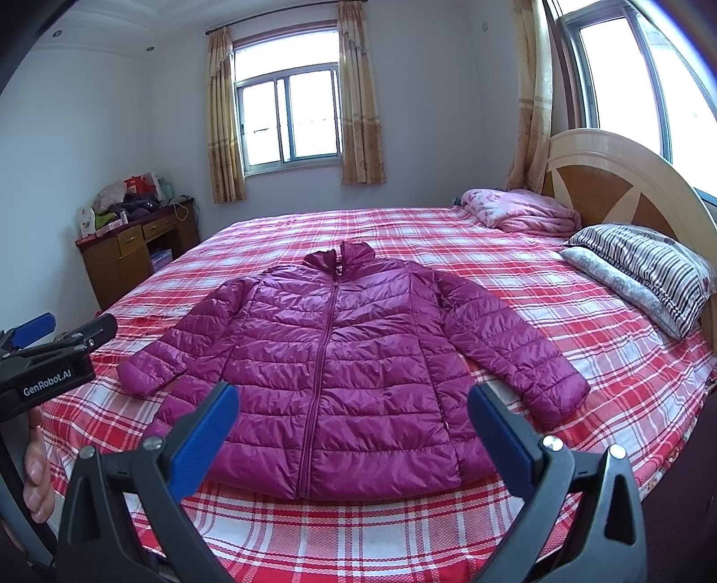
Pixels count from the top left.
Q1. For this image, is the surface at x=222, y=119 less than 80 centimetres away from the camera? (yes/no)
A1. No

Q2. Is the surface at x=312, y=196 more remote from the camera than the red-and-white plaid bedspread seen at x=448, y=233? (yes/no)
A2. Yes

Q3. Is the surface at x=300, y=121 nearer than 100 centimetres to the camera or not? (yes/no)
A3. No

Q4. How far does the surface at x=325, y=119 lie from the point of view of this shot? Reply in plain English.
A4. The surface at x=325, y=119 has a depth from the camera of 205 centimetres.

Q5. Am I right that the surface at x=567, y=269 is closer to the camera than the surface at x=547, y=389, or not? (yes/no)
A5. No

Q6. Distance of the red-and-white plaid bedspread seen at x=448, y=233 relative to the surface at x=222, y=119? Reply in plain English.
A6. The real-world distance between the surface at x=222, y=119 and the red-and-white plaid bedspread seen at x=448, y=233 is approximately 227 centimetres.

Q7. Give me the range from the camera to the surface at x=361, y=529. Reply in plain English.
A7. The z-distance from the camera to the surface at x=361, y=529 is 20 centimetres.

